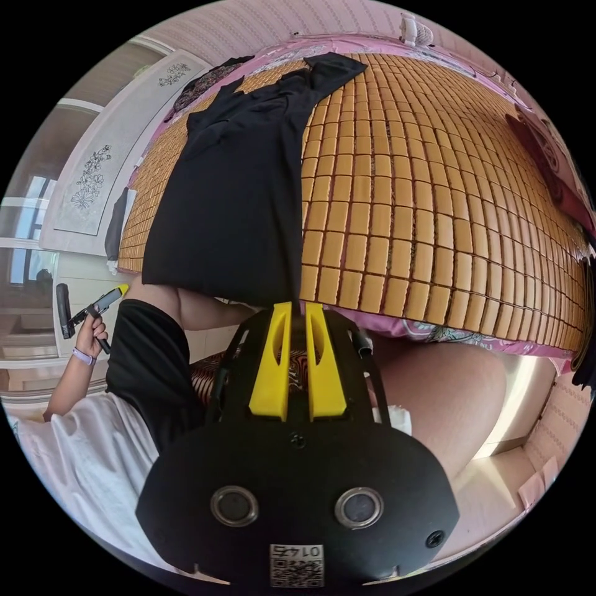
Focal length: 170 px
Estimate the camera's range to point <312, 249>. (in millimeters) 183 millimetres.
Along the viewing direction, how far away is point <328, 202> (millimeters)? 178 millimetres.
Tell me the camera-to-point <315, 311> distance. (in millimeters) 105 millimetres.
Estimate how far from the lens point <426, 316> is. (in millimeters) 146 millimetres.
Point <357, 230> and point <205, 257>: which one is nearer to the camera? Point <357, 230>.
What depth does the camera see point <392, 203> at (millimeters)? 151 millimetres.
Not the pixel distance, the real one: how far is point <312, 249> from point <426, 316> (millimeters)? 140 millimetres.
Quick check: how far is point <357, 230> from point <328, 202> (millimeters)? 50 millimetres.
